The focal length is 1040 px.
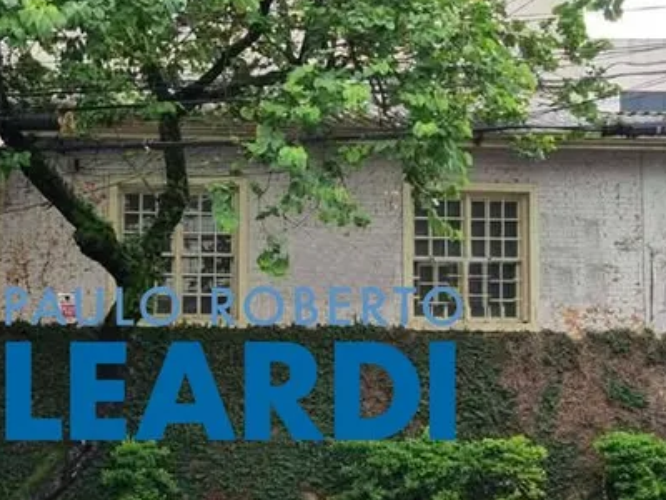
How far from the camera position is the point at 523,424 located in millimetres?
13186

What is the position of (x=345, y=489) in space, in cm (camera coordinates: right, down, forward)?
(16, 290, 1242)

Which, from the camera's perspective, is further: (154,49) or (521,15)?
(521,15)

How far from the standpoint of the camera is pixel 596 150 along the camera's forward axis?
1407cm

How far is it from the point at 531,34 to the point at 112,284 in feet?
18.6

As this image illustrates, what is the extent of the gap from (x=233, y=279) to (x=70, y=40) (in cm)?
519

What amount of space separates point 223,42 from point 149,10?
262 cm

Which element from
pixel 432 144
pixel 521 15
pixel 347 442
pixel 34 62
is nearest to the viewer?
pixel 432 144

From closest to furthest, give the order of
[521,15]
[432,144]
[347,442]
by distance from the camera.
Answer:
[432,144]
[347,442]
[521,15]

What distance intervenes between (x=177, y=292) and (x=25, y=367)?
2.13 metres

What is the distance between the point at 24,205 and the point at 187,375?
2.92 meters

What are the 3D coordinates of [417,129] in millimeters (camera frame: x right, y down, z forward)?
(628, -904, 8151)

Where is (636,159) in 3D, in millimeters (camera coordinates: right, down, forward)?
(3942, -1147, 14218)

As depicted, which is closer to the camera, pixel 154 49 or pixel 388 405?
pixel 154 49

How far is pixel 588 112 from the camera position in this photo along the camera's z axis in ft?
36.9

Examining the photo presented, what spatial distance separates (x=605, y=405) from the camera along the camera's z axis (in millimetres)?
13459

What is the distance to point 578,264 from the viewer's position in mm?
13907

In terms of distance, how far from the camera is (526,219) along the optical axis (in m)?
13.9

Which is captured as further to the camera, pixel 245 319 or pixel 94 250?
pixel 245 319

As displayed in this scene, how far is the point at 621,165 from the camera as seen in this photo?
46.5ft

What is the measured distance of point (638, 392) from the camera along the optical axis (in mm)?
13558

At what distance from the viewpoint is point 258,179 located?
1322 cm

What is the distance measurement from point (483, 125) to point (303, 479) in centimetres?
462
